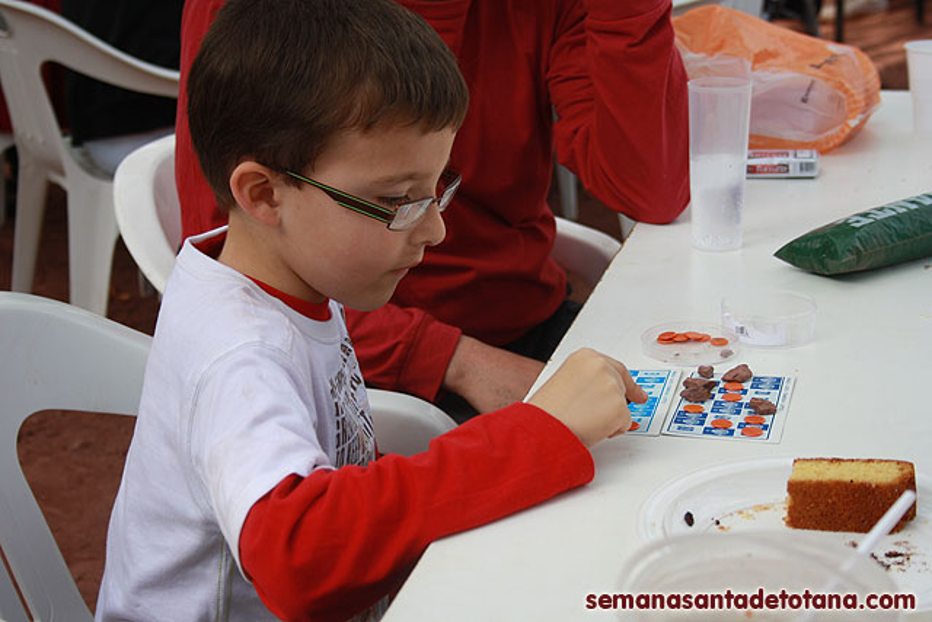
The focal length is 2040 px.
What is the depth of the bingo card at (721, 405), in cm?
168.2
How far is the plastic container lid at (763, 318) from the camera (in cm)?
181.7
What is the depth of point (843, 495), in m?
1.533
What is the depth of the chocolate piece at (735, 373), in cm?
174.1
